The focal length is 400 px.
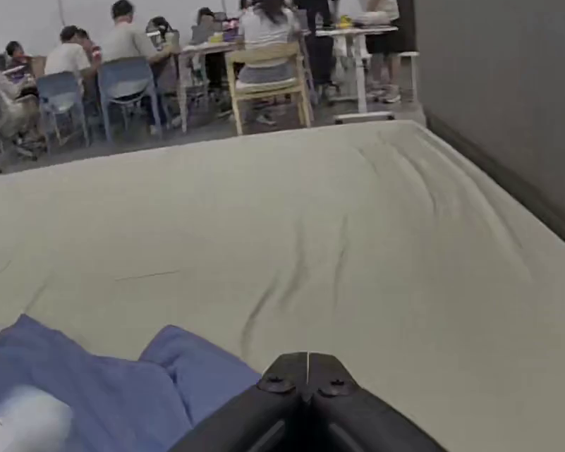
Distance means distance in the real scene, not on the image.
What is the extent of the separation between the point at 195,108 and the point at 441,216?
384.5cm

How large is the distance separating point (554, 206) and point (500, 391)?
15.32 inches

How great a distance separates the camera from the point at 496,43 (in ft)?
2.210

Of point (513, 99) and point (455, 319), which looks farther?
point (513, 99)

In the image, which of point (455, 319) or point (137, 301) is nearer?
point (455, 319)

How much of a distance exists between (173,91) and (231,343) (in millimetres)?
3535

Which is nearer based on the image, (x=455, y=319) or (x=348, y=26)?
(x=455, y=319)

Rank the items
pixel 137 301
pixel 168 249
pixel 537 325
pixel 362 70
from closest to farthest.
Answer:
1. pixel 537 325
2. pixel 137 301
3. pixel 168 249
4. pixel 362 70

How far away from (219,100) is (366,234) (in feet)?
13.586

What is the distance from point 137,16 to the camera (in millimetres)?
5106

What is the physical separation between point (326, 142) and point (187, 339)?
0.798 metres

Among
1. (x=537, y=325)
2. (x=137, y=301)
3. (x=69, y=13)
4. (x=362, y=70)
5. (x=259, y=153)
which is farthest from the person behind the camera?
(x=69, y=13)

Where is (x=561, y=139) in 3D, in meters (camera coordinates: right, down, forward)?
(0.449, -0.133, 0.533)

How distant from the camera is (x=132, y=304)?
588 mm

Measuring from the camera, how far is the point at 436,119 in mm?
1127

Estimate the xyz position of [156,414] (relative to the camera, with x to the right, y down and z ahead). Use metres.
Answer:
(-0.139, 0.208, 0.403)

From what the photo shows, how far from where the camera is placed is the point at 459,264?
1.847 feet

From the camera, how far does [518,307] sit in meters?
0.462

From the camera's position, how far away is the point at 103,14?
198.53 inches

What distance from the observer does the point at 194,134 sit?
3.462 metres

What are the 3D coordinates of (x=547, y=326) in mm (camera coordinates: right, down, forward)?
(326, 132, 422)

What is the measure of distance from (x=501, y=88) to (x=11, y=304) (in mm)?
1016

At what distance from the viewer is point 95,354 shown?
49.6cm
